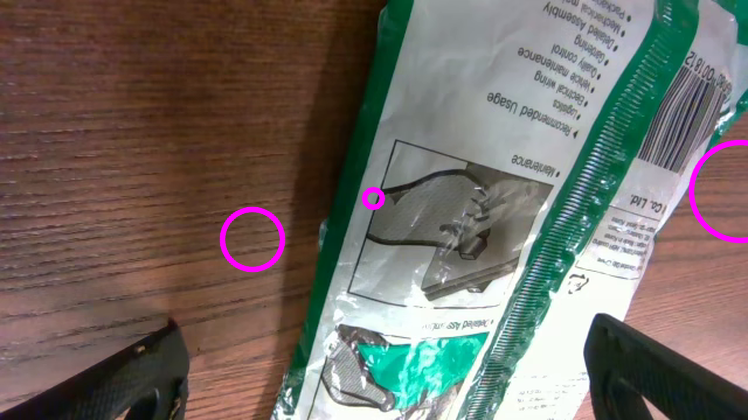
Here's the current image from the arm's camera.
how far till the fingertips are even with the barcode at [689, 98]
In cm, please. 4.4
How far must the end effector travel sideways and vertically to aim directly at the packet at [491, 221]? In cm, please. right 3.2, up 2.5
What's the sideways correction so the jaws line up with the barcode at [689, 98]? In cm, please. right 9.4
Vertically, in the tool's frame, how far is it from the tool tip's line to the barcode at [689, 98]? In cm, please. up 5.3
